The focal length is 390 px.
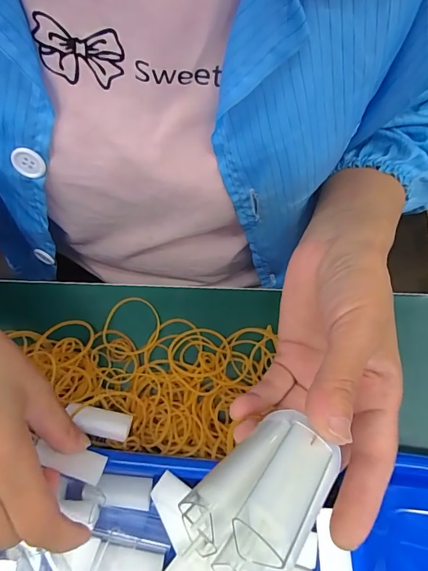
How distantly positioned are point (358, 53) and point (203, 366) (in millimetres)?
217

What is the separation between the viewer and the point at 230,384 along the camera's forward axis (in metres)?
0.287

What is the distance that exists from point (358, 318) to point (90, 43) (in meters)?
0.189

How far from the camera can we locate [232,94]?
19.4 cm

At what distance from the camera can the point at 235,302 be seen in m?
0.316

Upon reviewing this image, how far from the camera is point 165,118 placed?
0.219 metres

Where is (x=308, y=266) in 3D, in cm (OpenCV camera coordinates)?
(5.5, -1.1, 22.3)

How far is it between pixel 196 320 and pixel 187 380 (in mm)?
49

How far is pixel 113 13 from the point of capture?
17.9 cm

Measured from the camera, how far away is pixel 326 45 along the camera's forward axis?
0.598 ft

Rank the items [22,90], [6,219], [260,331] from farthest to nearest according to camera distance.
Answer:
[6,219] > [260,331] > [22,90]

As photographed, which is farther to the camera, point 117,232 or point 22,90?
point 117,232

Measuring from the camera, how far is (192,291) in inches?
12.53

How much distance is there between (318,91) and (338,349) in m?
0.130

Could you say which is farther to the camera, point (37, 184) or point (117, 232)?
point (117, 232)

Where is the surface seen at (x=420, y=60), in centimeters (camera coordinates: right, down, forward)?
(11.4, -12.5, 21.3)

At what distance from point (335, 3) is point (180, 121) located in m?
0.093

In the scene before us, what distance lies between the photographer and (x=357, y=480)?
0.571 feet

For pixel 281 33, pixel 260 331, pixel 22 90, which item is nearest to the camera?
pixel 281 33

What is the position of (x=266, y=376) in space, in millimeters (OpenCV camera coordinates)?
(31, 53, 227)

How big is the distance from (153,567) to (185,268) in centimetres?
22.4

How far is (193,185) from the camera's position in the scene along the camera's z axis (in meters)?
0.246

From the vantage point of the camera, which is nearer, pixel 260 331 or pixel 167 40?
pixel 167 40
